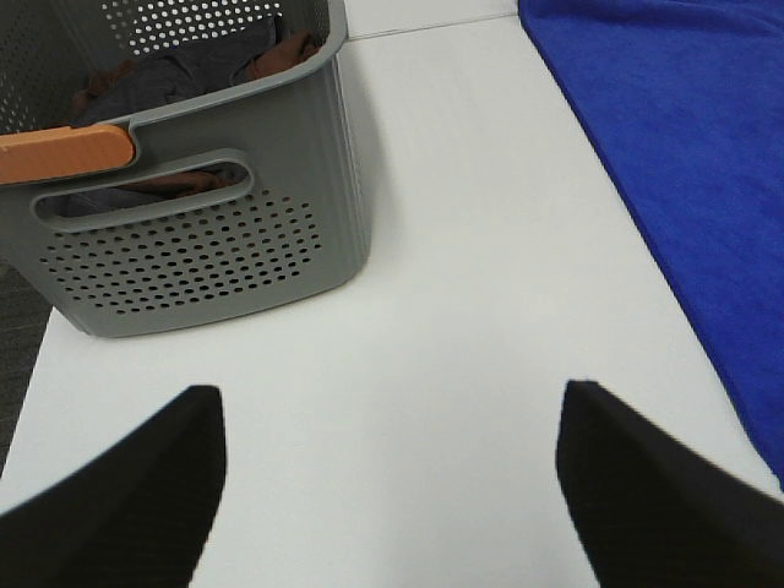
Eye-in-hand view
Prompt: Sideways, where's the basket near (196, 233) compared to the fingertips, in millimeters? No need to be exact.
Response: Probably 116 millimeters to the left.

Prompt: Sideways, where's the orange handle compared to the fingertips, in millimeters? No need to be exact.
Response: Probably 159 millimeters to the left.

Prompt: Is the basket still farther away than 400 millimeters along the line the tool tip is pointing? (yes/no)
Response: no

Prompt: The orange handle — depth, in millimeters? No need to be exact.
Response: 301 millimeters or so.

